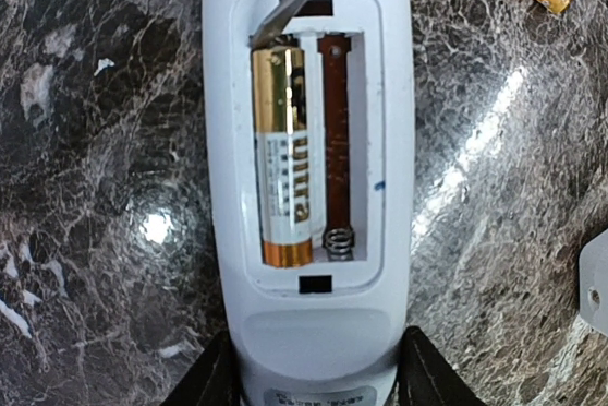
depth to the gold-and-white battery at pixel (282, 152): 6.9 cm
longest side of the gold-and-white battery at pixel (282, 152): 4.2 cm
